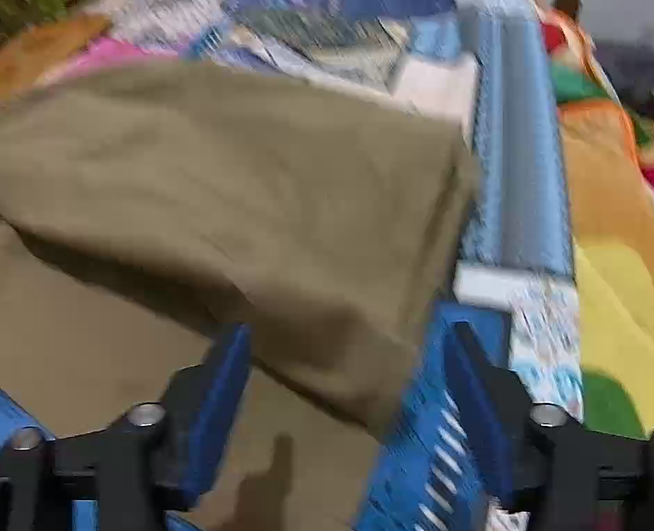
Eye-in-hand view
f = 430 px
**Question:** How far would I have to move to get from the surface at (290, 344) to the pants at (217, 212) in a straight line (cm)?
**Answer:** About 8.6cm.

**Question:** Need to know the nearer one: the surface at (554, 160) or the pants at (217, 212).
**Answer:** The pants at (217, 212).

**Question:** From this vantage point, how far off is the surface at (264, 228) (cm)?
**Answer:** Maybe 22.8cm.

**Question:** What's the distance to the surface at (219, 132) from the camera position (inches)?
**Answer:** Around 10.4in.

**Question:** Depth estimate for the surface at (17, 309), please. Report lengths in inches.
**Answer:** That's 6.6in.

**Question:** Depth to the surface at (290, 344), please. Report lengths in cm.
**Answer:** 18.2cm or so.

